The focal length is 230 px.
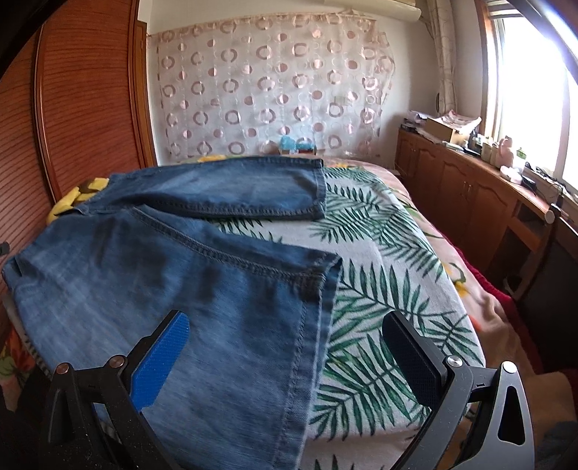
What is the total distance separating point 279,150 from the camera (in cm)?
207.6

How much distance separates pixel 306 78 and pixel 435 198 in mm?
1442

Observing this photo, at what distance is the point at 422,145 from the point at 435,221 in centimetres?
61.7

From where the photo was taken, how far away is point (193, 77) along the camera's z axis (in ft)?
5.482

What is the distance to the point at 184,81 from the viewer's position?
168.4 centimetres

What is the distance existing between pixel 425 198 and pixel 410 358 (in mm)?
1802

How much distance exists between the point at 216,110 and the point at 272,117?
0.525 metres

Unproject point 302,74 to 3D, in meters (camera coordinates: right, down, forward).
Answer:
(0.117, -1.409, 1.695)

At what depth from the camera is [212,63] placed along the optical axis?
1617 mm

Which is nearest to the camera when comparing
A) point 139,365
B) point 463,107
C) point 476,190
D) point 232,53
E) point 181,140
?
point 139,365

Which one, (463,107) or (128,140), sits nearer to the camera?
(128,140)

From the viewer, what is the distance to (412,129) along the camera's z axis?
1683mm

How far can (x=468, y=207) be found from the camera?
1.063 metres

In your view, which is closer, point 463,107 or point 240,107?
point 463,107

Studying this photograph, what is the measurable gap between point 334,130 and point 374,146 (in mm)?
395

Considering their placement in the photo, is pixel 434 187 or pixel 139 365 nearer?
pixel 139 365

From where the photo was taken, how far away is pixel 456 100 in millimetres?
1320

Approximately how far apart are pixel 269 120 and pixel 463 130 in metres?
1.612

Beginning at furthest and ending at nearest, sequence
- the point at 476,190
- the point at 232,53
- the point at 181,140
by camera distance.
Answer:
the point at 181,140 > the point at 232,53 > the point at 476,190

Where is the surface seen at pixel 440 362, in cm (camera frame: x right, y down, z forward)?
(5.7, 4.6, 6.4)

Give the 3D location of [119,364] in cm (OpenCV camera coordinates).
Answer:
(-6.1, 4.5, 5.7)

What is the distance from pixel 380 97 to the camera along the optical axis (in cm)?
171.6

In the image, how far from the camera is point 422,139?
1.504 m
